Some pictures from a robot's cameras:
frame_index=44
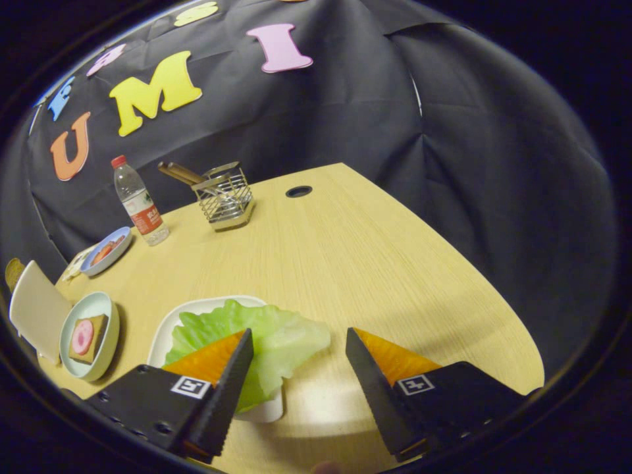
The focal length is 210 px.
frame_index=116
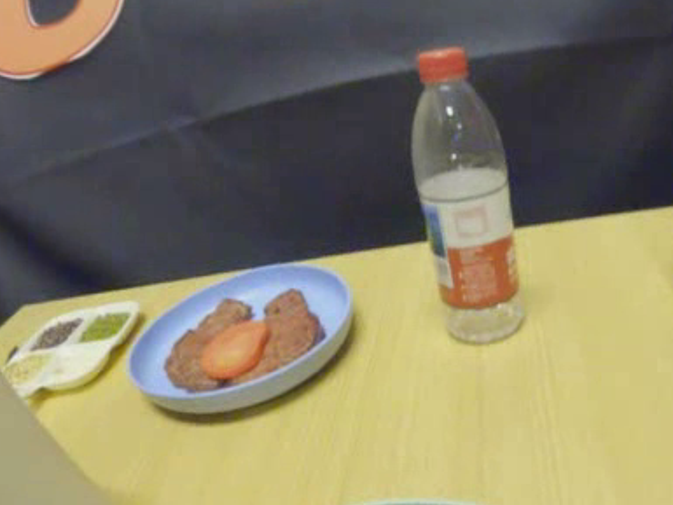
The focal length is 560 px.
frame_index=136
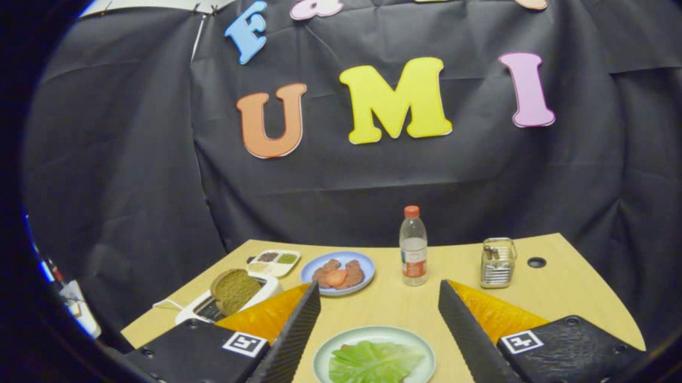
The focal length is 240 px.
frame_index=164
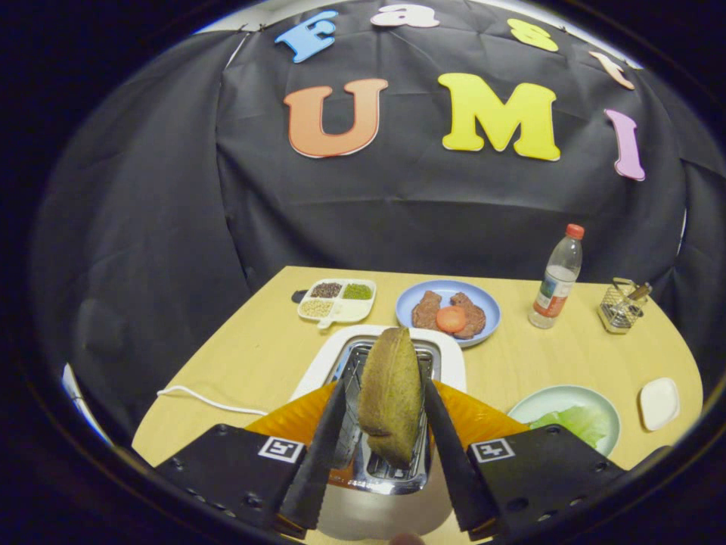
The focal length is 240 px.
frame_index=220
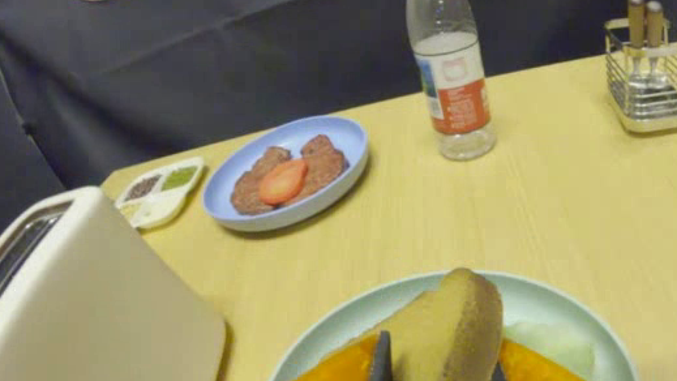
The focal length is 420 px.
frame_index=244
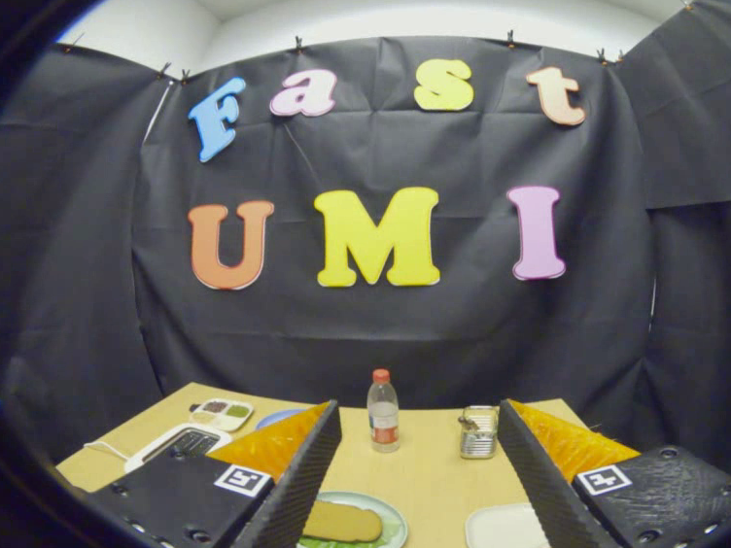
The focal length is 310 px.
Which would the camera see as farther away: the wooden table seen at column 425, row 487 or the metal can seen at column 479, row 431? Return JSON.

{"estimate": "metal can"}

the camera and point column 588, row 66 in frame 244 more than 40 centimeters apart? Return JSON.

{"estimate": true}

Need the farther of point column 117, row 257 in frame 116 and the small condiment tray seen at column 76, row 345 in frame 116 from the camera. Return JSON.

{"estimate": "point column 117, row 257 in frame 116"}

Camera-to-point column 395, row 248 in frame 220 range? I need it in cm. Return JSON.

{"estimate_cm": 34.2}

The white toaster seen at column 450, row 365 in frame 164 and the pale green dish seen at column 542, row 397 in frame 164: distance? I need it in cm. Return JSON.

{"estimate_cm": 22.1}

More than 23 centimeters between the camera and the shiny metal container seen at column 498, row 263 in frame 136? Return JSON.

{"estimate": true}

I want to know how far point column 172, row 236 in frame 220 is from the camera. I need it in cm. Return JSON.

{"estimate_cm": 48.4}

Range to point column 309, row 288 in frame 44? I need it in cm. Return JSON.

{"estimate_cm": 21.5}

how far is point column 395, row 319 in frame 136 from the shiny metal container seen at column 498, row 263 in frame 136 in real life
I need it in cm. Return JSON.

{"estimate_cm": 26.2}

